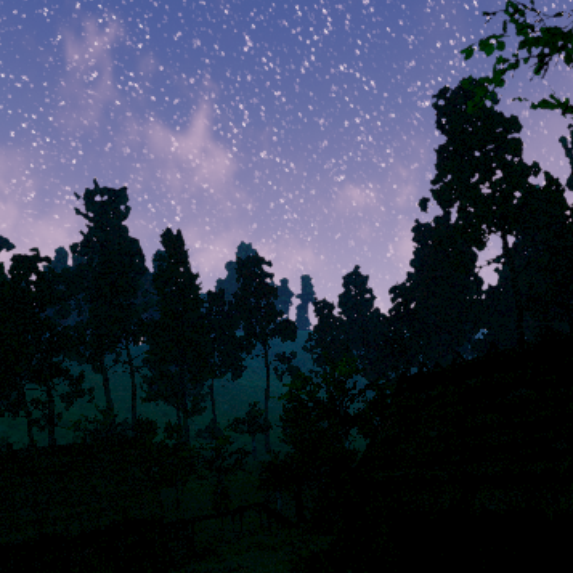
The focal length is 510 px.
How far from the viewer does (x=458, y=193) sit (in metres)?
75.1

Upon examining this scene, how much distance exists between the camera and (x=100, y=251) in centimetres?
7526

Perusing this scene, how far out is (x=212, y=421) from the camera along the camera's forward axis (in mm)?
76389

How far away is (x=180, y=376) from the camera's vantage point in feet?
233

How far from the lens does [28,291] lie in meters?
63.8
